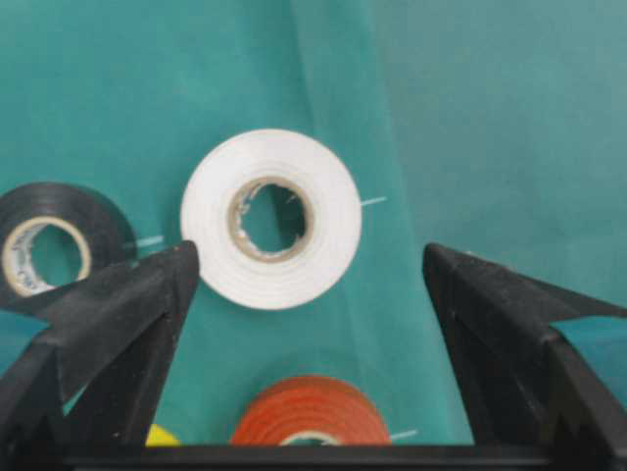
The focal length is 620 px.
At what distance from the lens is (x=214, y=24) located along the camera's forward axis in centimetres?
28.4

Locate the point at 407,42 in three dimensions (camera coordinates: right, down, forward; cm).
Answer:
(4.8, -8.6, 28.7)

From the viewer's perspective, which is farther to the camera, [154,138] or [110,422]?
[154,138]

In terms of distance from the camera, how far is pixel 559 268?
0.296 meters

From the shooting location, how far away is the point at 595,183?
0.294 m

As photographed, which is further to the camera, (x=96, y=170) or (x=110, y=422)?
(x=96, y=170)

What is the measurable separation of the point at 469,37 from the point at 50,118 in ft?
0.648

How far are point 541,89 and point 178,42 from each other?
0.169 metres

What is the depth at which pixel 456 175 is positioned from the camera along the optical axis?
11.43 inches

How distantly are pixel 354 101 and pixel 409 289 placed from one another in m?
0.090

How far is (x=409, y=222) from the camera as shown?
28.8 cm

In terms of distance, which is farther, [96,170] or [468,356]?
[96,170]

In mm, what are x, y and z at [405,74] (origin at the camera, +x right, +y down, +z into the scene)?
(47, -72, 287)

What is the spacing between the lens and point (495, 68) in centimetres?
28.9

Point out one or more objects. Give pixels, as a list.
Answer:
- white ring-shaped tape roll (270, 219)

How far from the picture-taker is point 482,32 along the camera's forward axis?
0.288 meters

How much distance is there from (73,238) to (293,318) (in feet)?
0.354

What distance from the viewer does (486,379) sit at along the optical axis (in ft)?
0.413
